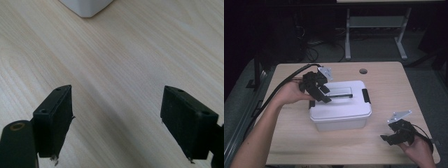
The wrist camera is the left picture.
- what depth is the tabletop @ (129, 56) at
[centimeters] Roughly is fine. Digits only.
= 15
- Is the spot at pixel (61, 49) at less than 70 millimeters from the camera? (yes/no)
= No
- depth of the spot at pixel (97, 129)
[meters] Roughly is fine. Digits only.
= 0.13
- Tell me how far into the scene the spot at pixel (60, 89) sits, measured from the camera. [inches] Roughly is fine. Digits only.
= 4
